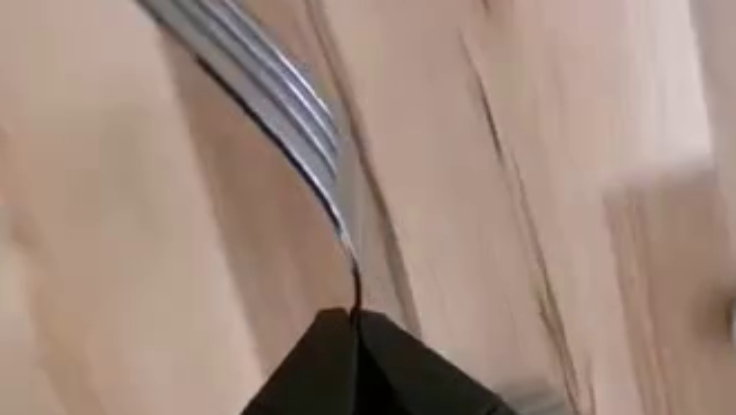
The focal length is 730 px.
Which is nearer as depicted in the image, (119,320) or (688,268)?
(119,320)

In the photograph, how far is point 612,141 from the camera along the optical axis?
7.84 inches

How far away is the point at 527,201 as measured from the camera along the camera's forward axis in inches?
7.81

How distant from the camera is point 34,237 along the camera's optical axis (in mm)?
179

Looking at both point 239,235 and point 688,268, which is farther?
point 688,268

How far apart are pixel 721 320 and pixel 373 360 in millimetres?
161

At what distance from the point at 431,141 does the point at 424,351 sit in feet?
0.351

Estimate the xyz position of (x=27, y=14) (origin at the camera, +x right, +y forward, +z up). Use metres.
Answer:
(-0.084, 0.170, 0.047)

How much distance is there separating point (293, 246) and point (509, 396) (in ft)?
0.245

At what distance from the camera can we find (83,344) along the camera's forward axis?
0.185 metres

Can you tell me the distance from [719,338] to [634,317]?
1.03 inches

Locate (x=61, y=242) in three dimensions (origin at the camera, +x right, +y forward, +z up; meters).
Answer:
(-0.080, 0.180, -0.009)

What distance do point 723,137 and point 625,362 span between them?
0.067m

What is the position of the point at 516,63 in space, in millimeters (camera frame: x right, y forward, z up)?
(38, 192, 37)

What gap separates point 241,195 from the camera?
186mm

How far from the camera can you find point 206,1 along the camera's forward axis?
0.177 m

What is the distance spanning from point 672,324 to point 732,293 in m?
0.019

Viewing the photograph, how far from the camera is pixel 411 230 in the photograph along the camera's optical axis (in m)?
0.195

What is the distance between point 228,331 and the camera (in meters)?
0.191

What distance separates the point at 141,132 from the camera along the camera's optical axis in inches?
7.05

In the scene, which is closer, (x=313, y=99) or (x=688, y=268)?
(x=313, y=99)
